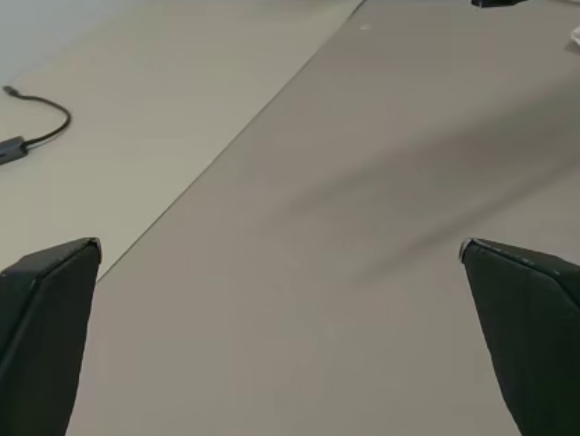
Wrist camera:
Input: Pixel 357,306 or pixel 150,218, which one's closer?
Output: Pixel 357,306.
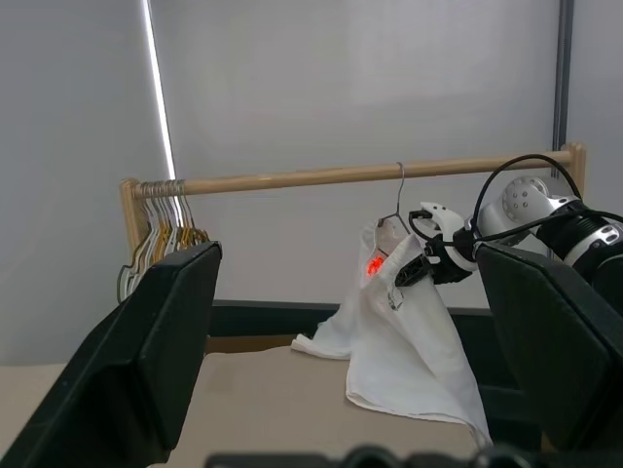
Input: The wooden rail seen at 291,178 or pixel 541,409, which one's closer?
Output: Pixel 541,409.
